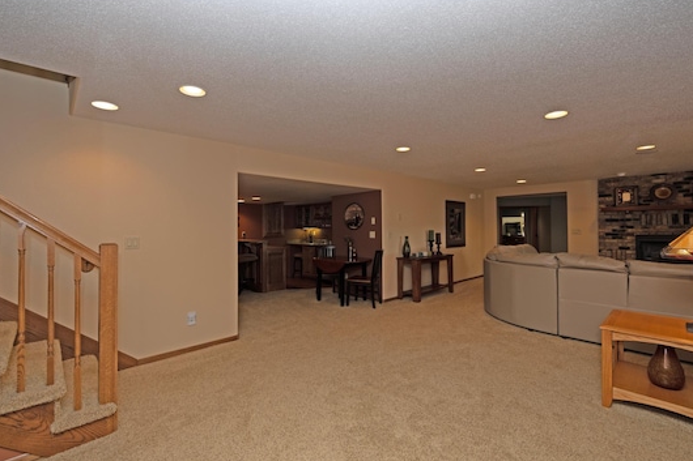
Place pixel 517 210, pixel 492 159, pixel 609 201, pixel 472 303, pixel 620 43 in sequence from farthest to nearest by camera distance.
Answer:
pixel 517 210 → pixel 609 201 → pixel 472 303 → pixel 492 159 → pixel 620 43

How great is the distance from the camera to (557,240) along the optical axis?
831 cm

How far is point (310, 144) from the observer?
3.52 metres

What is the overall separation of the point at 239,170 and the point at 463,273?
17.4ft

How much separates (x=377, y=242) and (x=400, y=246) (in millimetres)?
467

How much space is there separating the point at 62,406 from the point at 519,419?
271cm

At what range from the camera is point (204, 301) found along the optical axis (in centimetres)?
344

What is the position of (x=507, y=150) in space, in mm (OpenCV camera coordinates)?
(1843, -913, 3876)

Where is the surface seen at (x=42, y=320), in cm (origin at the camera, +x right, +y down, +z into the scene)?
(-224, 66, 255)

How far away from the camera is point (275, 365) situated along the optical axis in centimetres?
300

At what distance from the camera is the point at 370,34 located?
152cm

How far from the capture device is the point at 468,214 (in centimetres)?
733

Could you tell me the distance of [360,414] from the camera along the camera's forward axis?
2228mm

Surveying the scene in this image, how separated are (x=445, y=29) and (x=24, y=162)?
3016 mm

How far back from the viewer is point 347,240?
5952 mm

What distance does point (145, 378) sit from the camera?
109 inches

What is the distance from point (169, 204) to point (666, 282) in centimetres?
461

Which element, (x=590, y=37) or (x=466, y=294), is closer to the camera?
(x=590, y=37)

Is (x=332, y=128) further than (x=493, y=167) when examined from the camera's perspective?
No

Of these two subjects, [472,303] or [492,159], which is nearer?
[492,159]

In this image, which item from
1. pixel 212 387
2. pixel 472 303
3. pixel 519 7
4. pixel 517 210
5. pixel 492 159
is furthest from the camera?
pixel 517 210

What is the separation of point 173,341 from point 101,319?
138 cm

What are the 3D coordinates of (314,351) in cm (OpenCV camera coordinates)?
(-31, 116, 331)
